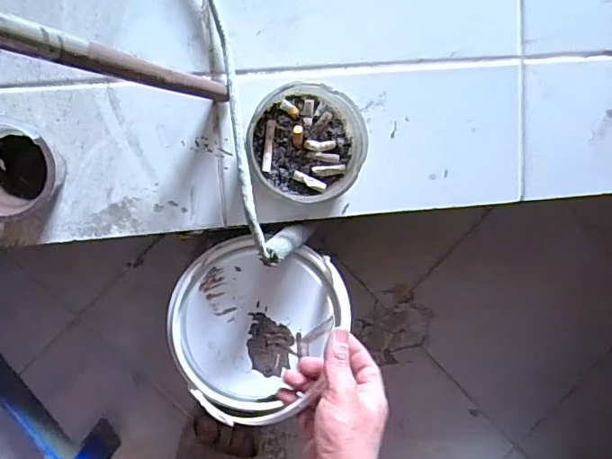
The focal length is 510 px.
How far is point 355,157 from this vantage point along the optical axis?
0.484 m

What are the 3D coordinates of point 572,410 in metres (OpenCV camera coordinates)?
(0.411, 0.281, 0.824)

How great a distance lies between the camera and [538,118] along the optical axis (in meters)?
0.544

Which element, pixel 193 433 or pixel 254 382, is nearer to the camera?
pixel 254 382

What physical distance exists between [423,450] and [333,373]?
0.483 m

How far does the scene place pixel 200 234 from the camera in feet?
2.217

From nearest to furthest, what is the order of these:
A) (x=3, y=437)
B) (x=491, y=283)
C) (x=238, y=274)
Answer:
(x=238, y=274) < (x=3, y=437) < (x=491, y=283)

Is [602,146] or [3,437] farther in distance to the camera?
[3,437]

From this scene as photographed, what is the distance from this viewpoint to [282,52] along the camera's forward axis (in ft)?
1.572

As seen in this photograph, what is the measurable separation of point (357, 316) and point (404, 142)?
318 millimetres

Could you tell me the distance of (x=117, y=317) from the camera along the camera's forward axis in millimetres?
682

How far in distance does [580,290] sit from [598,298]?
0.038 meters

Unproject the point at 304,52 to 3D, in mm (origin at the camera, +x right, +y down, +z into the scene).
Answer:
(-2, -167, 484)

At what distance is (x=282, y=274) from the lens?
519 millimetres

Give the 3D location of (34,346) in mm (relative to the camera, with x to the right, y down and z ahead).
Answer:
(-361, 155, 658)

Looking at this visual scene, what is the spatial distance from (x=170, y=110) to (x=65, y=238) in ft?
0.504

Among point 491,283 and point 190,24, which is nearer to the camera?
point 190,24

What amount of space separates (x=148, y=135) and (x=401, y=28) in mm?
264

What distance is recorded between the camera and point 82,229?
18.15 inches

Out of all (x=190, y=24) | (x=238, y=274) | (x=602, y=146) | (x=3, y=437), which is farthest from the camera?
(x=3, y=437)

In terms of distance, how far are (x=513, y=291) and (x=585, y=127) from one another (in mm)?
314

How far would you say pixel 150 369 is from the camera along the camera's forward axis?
690 millimetres

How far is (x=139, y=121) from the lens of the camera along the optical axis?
0.461 m
